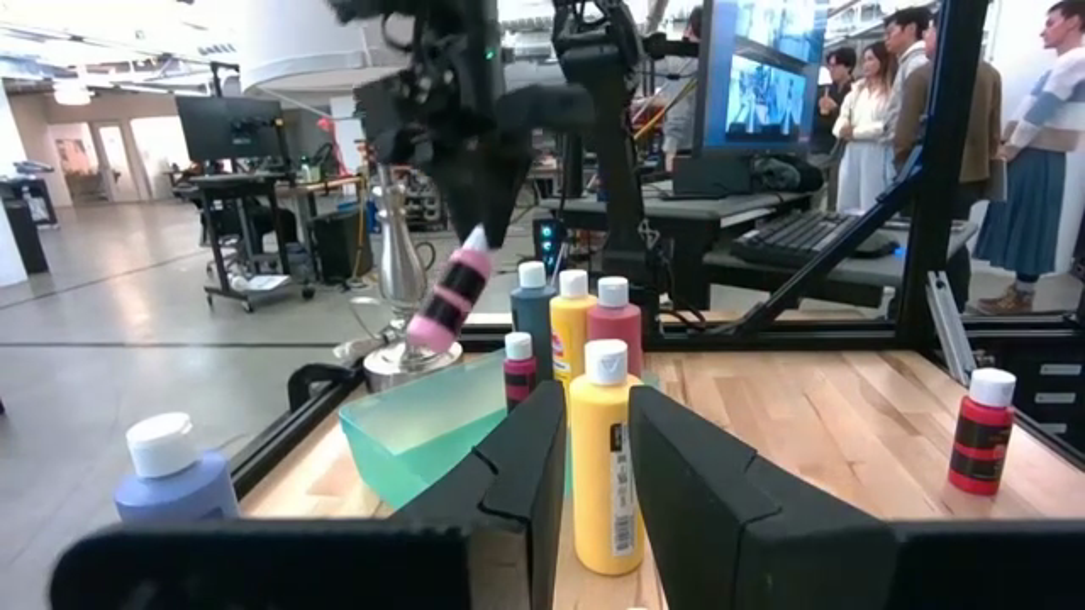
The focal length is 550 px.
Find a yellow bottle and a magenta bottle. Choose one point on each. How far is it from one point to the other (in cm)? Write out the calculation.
Yellow bottle: pixel (607, 524), depth ~ 36.7 cm
Magenta bottle: pixel (612, 316), depth ~ 48.8 cm
Offset in the image plane ~ 14.0 cm
Depth offset = 48.8 - 36.7 = 12.1 cm
Distance = sqrt(offset in the image plane**2 + depth offset**2) = sqrt(14.0**2 + 12.1**2) = 18.5 cm
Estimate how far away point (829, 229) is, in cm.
101.5
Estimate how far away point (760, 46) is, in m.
1.104
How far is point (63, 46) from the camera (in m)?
4.723
